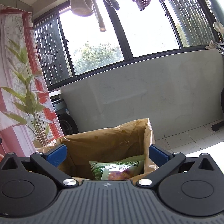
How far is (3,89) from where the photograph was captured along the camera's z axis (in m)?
0.494

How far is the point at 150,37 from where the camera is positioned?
1387 millimetres

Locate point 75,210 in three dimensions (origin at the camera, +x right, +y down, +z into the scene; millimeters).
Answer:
(-13, 38, 37)

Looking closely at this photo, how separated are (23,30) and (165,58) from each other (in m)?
1.433

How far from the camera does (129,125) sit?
1.077 ft

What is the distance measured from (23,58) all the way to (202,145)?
174.5 cm

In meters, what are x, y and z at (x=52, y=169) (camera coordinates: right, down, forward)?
(-0.035, 0.034, 0.065)

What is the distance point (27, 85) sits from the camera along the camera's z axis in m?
0.664

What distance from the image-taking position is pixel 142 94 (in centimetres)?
143.7

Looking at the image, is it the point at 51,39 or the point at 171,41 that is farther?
the point at 51,39

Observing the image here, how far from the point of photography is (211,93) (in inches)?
51.35

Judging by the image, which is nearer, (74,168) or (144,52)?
(74,168)

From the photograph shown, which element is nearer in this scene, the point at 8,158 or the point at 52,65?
the point at 8,158

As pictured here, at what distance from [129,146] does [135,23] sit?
162.0 centimetres

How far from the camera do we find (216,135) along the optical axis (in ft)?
3.608

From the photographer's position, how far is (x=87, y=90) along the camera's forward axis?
59.19 inches

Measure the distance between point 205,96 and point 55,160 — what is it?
5.828 feet
